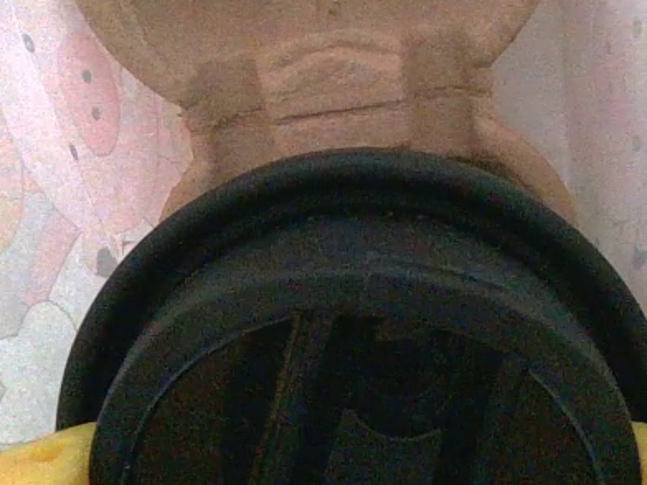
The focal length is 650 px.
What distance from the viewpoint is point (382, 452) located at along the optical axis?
79 mm

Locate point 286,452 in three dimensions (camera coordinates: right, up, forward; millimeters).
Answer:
(-4, -25, 79)

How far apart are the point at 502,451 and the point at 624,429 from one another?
14mm

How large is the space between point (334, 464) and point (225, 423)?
14 millimetres

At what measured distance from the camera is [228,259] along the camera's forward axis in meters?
0.083

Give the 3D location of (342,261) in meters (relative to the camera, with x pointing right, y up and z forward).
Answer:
(0.002, -0.002, 0.073)

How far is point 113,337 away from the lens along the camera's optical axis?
0.308ft

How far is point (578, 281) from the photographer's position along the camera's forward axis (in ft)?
0.291

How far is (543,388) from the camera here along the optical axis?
73 mm

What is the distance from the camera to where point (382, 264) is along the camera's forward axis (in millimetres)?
72

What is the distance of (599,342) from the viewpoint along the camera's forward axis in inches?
3.64

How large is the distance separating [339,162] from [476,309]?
0.028 meters

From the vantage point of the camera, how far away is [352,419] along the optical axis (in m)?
0.078

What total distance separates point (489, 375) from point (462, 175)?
0.026m

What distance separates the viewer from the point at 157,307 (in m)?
0.093

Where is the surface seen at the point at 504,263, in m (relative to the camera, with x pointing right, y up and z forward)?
(0.023, -0.003, 0.083)

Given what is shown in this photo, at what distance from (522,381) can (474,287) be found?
13 millimetres

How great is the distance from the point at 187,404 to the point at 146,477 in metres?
0.011

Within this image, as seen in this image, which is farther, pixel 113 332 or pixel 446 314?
pixel 113 332
